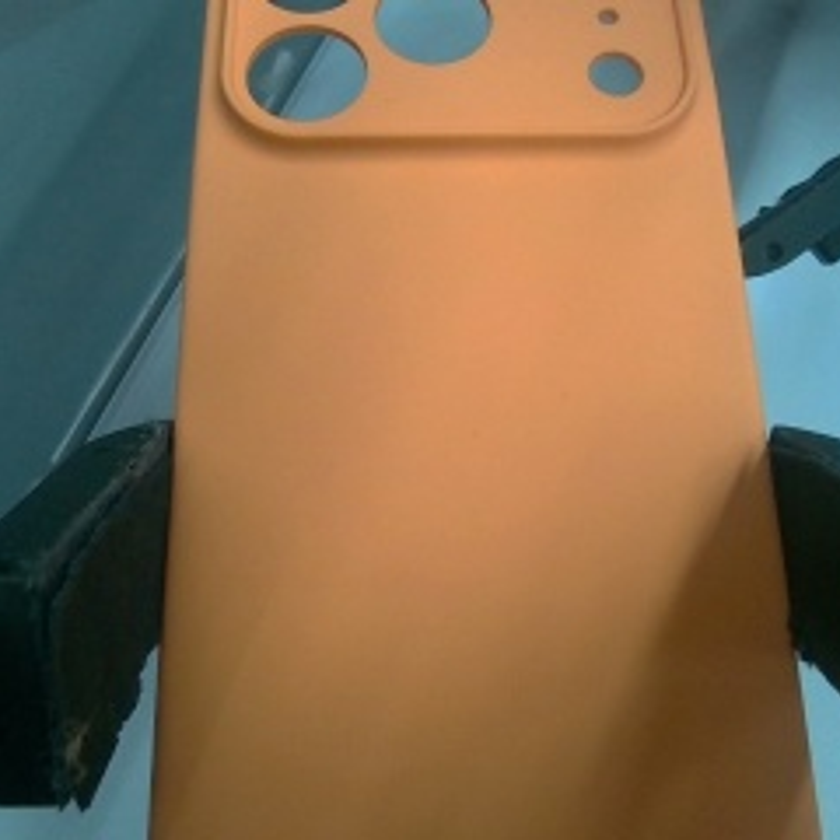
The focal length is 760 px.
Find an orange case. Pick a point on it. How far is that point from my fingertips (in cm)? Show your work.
Where the fingertips would meet: pixel (467, 470), depth ≈ 11.4 cm
Orange case: pixel (477, 656), depth ≈ 8.0 cm
Forward = object depth - fingertip depth = 8.0 - 11.4 = -3.4 cm
Right of the fingertips ≈ -0.2 cm
Down from the fingertips ≈ 1.7 cm
Straight-line distance = √(forward² + right² + down²) = √((-3.4)² + (-0.2)² + 1.7²) = 3.8 cm
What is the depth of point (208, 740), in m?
0.078
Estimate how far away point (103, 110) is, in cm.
19.5
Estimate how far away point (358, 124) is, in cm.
9.8
